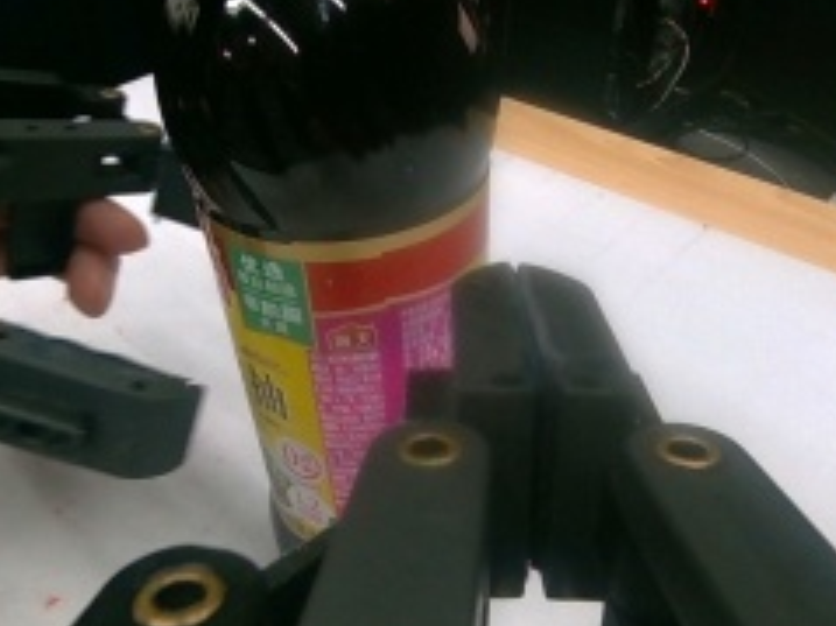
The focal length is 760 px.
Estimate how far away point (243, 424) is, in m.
0.277
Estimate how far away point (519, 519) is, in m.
0.082
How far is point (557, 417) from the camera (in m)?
0.077
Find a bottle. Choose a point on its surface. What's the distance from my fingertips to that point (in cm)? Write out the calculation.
Where the fingertips would meet: pixel (513, 351), depth ~ 11.2 cm
Bottle: pixel (323, 71), depth ~ 11.9 cm
Ahead = object depth - fingertip depth = 11.9 - 11.2 = 0.7 cm
Right of the fingertips ~ -2.9 cm
Down from the fingertips ~ -4.4 cm
Total distance = sqrt(ahead**2 + right**2 + down**2) = sqrt(0.7**2 + (-2.9)**2 + (-4.4)**2) = 5.3 cm
